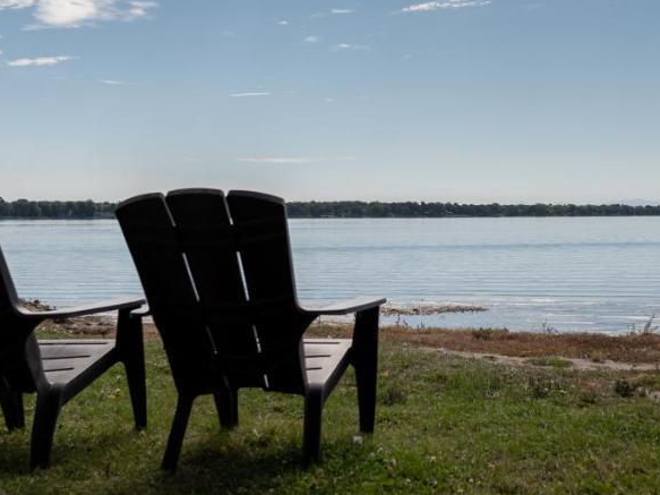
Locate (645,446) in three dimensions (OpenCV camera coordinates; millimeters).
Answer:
(2204, 1403, 6172)

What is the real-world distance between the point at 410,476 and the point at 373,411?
4.21 feet

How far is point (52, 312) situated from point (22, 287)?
6111 cm

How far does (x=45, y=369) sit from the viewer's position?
21.3ft

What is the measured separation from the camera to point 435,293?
165ft

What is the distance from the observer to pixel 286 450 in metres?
6.35

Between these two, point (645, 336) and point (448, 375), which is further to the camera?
point (645, 336)

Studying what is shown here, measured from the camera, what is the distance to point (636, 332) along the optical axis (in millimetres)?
26148

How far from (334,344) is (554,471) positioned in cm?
200

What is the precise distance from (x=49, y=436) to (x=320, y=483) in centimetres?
190

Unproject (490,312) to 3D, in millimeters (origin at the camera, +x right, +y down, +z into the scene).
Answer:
(6938, 2810, 38899)

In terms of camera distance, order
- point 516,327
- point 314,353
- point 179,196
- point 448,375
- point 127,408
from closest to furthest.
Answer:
point 179,196
point 314,353
point 127,408
point 448,375
point 516,327

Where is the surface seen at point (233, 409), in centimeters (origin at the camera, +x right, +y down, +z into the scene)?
(-70, 123, 714)

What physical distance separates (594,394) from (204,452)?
3.95 metres

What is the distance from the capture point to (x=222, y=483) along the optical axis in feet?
18.7

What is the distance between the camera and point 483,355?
14696 mm

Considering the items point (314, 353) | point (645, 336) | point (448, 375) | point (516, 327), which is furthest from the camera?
point (516, 327)

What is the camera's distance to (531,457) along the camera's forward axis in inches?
241

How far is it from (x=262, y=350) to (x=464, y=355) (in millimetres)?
8005

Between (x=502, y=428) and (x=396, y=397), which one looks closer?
(x=502, y=428)

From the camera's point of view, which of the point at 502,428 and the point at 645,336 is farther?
the point at 645,336

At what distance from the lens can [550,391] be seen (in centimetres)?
873

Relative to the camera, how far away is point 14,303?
20.3ft
